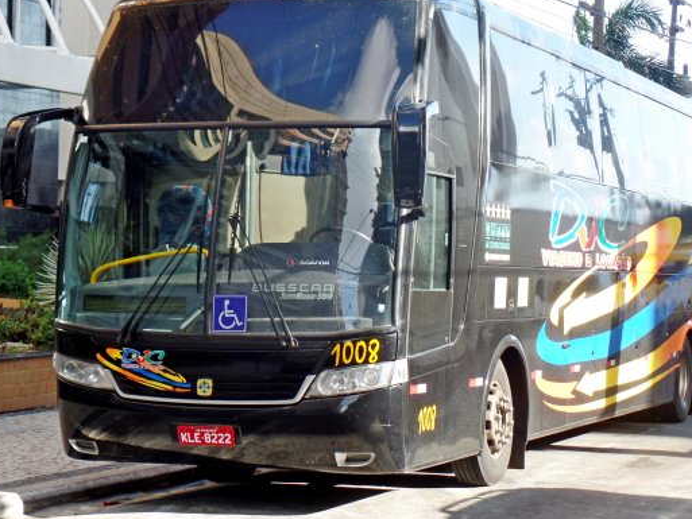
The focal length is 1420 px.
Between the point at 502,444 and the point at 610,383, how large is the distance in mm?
3356

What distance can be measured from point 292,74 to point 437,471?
3966mm

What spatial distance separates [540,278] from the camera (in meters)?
12.4

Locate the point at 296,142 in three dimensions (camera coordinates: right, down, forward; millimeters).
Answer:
(-334, -786, 9492)

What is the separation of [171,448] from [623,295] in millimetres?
6748

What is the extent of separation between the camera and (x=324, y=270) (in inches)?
364

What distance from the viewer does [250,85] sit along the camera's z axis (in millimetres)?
9730

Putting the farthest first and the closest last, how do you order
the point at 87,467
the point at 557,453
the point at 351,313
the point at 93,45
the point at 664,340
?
the point at 93,45 → the point at 664,340 → the point at 557,453 → the point at 87,467 → the point at 351,313

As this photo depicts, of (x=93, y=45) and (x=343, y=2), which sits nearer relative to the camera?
(x=343, y=2)

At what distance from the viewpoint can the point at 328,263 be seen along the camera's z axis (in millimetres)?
9267

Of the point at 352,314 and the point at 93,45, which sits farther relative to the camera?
the point at 93,45

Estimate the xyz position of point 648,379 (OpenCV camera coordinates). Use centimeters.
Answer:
(336, 133, 1579)

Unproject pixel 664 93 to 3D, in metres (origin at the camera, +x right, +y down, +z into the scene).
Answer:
(3.82, -1.99, 17.00)

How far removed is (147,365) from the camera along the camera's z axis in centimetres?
946

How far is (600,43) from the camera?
30.9 m

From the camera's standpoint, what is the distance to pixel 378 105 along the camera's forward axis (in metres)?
9.54

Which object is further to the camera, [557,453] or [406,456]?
[557,453]

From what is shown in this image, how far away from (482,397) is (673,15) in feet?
132

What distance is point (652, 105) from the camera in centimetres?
1632

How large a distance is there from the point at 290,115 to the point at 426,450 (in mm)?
2493

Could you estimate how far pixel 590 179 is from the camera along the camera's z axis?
45.1ft

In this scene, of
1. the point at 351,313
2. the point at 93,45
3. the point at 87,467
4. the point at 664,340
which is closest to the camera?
the point at 351,313

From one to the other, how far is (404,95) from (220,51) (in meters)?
1.34
